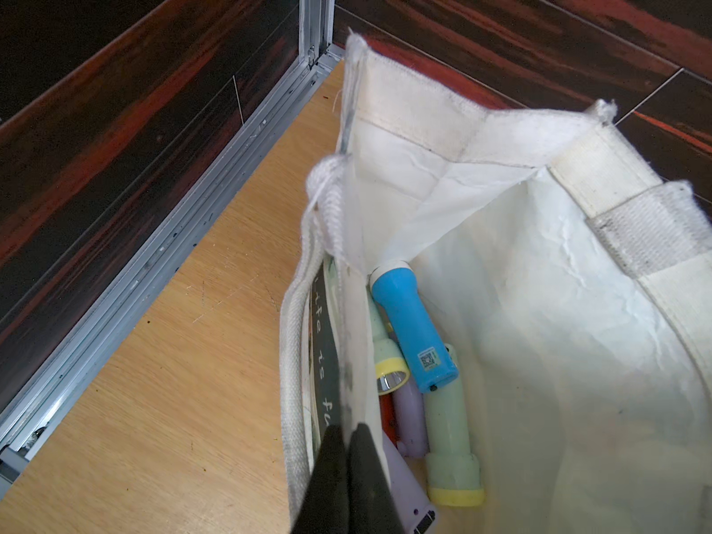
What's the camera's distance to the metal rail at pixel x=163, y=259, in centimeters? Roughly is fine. approx. 37cm
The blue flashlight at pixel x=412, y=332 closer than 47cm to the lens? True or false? true
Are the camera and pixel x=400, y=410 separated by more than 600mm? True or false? false
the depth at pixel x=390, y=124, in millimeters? approx. 131mm
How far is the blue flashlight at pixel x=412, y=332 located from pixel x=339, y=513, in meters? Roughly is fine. approx. 0.19m
